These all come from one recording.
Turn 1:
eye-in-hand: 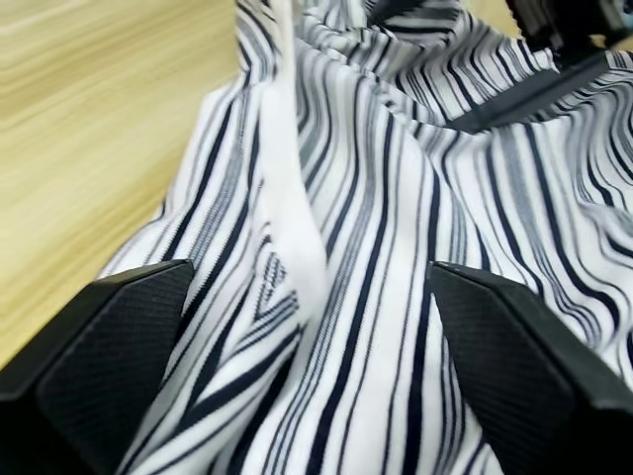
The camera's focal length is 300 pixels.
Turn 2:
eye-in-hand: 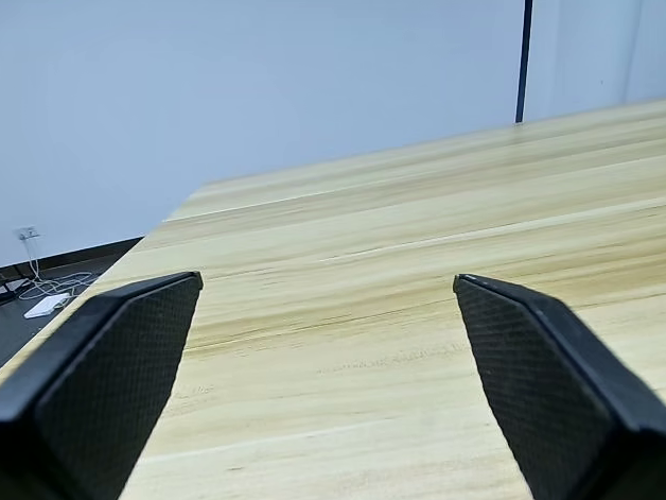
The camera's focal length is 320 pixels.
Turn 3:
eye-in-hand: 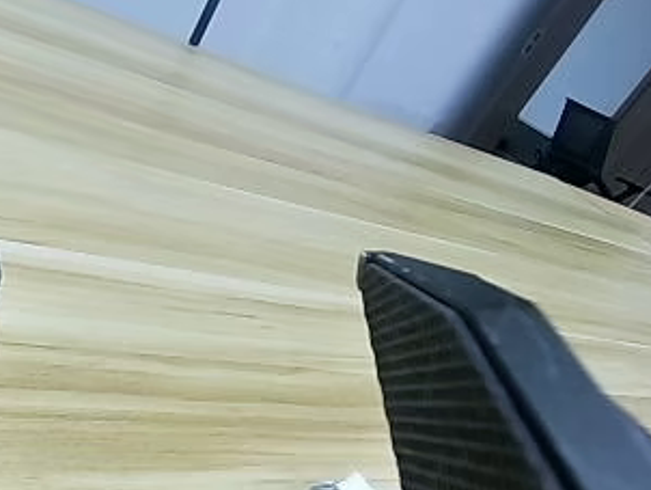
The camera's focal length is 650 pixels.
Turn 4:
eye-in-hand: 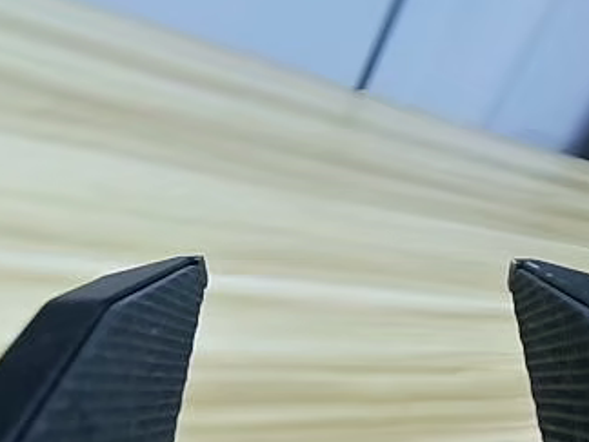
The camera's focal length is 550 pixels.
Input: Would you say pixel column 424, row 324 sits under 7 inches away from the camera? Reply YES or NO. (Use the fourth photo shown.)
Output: NO
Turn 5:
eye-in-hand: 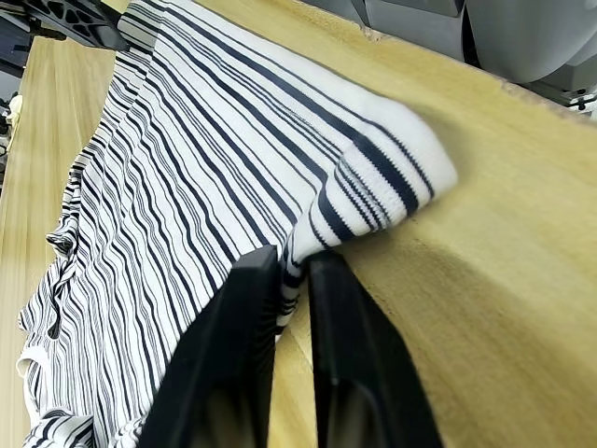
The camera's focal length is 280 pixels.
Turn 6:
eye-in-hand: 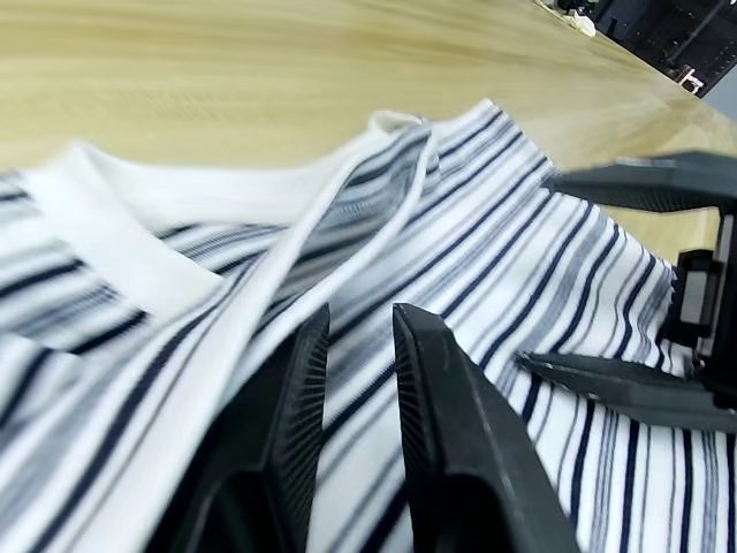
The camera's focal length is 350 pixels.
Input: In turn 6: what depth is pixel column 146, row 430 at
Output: approximately 2.7 inches
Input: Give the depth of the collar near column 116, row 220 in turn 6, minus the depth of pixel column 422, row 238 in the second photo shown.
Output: -10.2 inches
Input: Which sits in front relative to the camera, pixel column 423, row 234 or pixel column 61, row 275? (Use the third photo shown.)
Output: pixel column 61, row 275
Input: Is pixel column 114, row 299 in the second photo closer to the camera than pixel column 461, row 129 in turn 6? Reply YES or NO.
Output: YES
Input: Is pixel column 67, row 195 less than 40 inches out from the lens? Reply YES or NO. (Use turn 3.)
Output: YES
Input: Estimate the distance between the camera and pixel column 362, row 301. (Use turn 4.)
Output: approximately 14.2 inches
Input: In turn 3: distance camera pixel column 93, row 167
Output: approximately 16.1 inches
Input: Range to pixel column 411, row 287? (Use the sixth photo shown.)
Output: approximately 5.5 inches
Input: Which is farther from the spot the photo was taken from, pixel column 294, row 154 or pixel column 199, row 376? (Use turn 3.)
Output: pixel column 294, row 154
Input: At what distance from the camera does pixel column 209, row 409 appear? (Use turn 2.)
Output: approximately 8.1 inches
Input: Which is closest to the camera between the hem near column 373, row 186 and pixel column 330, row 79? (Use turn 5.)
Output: the hem near column 373, row 186
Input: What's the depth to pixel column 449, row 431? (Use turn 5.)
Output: approximately 2.6 inches
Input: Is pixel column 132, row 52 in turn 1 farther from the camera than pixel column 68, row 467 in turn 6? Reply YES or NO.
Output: YES
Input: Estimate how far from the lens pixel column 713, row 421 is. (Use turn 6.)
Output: approximately 4.8 inches
